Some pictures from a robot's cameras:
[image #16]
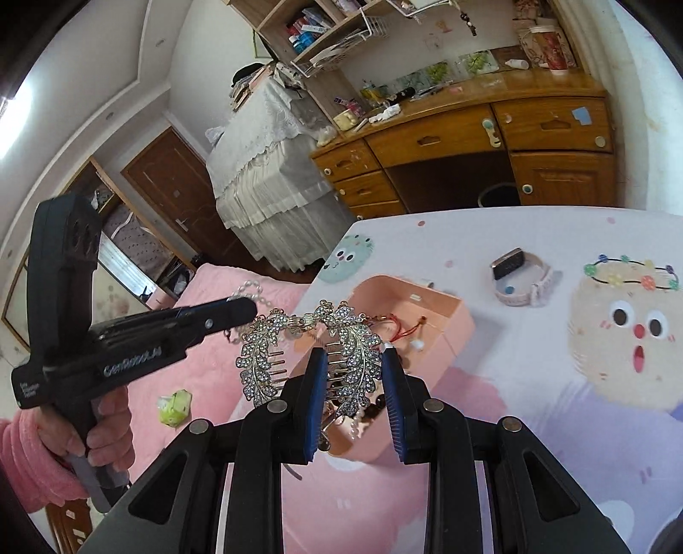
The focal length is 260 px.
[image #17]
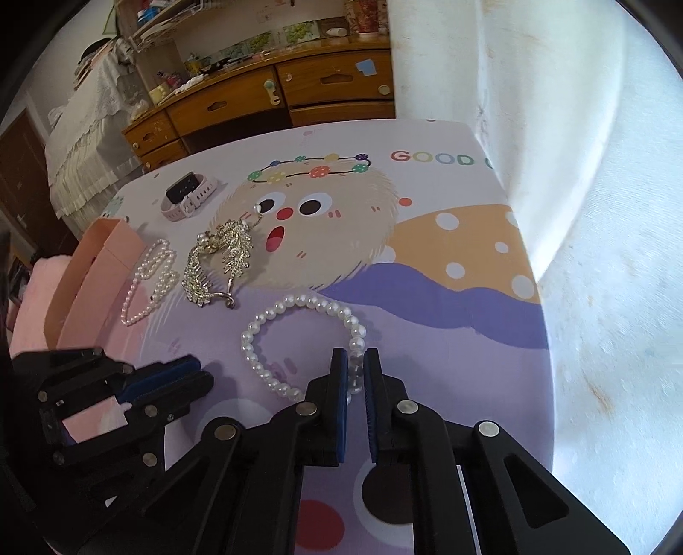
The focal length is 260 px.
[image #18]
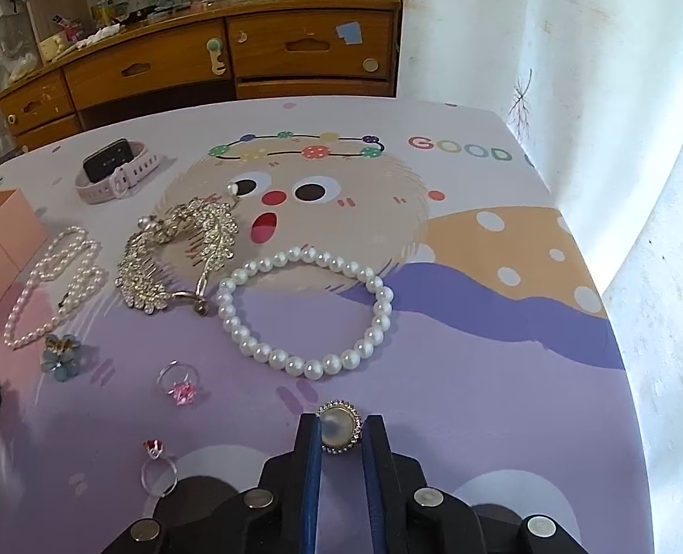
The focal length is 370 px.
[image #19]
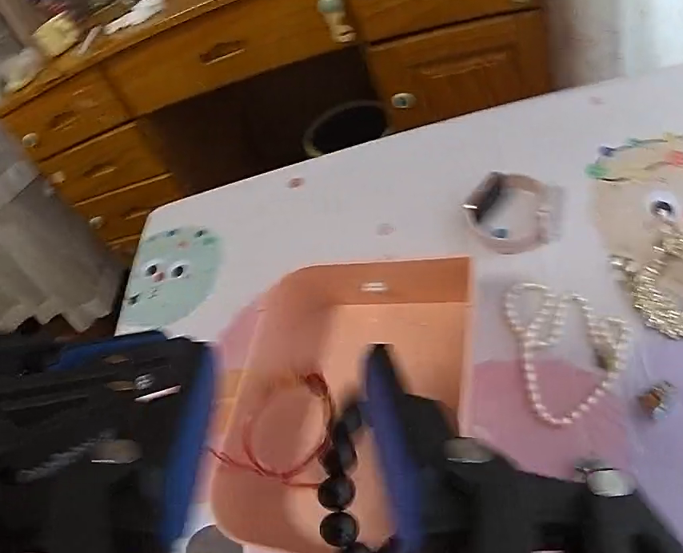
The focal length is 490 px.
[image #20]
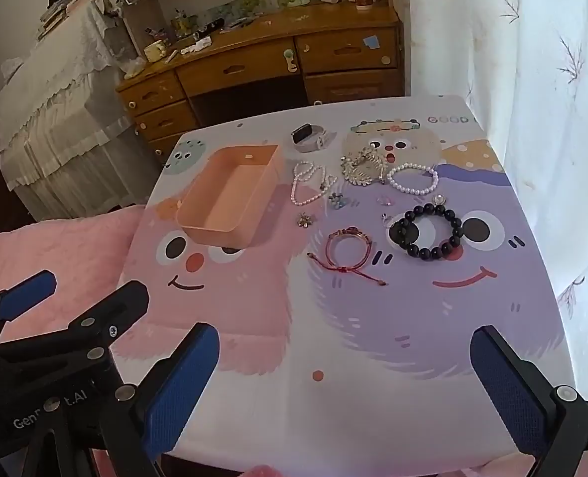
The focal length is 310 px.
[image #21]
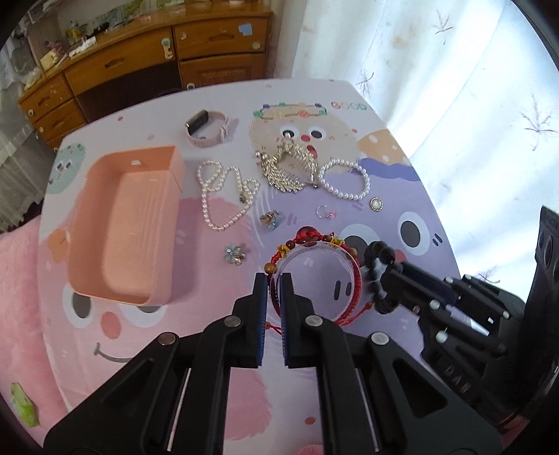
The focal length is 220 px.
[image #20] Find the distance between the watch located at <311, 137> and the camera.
Approximately 56.5 centimetres
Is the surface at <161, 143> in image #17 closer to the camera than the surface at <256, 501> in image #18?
No
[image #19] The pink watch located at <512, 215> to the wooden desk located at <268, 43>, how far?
Approximately 64.9 centimetres
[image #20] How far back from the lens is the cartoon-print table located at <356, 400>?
Approximately 29.4 centimetres
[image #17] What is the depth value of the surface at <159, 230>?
Approximately 23.9 centimetres
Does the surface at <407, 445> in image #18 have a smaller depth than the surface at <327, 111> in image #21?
Yes
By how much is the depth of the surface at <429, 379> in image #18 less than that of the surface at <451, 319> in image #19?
19.0 centimetres
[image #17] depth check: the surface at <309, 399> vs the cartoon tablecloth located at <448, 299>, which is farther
The cartoon tablecloth located at <448, 299>
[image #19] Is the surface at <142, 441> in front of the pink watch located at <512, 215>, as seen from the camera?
Yes
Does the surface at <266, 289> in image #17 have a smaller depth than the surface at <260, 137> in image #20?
Yes
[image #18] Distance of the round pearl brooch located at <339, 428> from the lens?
Approximately 12.7 centimetres
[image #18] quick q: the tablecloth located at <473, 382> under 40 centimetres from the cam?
Yes
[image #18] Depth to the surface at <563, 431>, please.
Approximately 12.5 centimetres
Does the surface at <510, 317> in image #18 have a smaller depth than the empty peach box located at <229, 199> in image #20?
Yes
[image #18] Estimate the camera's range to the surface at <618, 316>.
Approximately 15.6 centimetres
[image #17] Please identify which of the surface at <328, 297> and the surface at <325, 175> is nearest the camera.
The surface at <328, 297>
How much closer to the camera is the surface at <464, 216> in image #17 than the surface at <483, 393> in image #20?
7.1 centimetres
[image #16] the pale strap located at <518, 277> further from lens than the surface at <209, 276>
No
